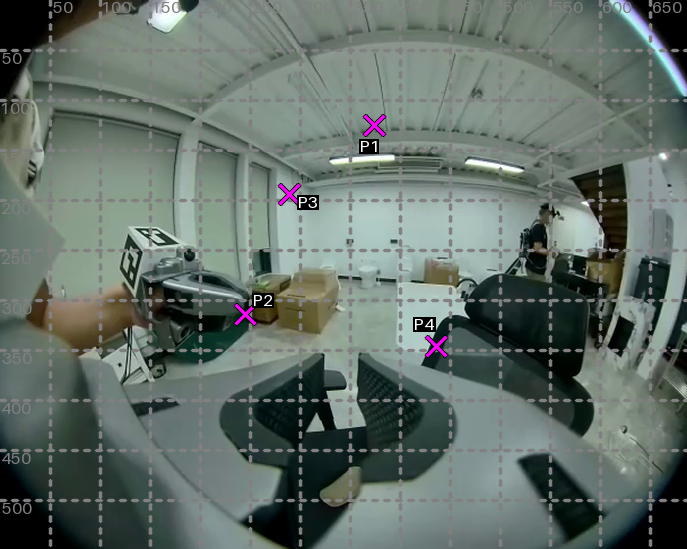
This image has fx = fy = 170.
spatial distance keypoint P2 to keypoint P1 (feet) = 11
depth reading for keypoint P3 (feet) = 11
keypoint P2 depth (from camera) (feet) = 6
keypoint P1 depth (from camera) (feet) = 7
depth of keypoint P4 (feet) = 2
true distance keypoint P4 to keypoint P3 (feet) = 13
